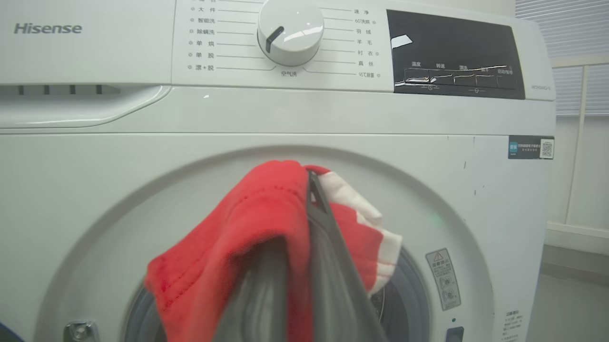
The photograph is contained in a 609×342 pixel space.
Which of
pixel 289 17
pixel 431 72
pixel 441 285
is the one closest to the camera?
pixel 289 17

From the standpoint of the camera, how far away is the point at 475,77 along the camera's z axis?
9.20 inches

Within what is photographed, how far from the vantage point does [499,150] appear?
24.1cm

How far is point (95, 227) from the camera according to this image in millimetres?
197

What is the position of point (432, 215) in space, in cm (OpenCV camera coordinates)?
(14.0, 5.6, 25.3)

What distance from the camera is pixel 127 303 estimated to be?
22.4cm

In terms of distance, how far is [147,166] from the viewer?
0.641 feet

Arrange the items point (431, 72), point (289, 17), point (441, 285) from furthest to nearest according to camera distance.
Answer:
1. point (441, 285)
2. point (431, 72)
3. point (289, 17)

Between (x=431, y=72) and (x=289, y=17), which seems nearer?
(x=289, y=17)

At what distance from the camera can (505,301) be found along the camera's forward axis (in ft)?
0.871

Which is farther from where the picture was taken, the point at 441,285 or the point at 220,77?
the point at 441,285

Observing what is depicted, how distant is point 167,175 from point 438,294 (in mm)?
321

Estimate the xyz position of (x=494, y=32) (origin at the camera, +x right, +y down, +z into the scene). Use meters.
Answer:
(0.205, -0.143, 0.242)

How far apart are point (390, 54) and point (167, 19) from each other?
7.90 inches

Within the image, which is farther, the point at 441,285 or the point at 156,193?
the point at 441,285

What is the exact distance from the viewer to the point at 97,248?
210mm

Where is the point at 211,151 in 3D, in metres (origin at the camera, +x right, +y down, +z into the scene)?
(-0.079, -0.012, 0.201)

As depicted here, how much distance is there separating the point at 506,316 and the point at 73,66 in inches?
20.18

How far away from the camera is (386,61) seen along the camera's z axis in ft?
0.724

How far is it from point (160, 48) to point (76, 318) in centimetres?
27.0

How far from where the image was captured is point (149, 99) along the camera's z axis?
0.192 m

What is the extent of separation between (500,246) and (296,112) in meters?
0.268

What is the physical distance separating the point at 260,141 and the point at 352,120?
0.086 meters
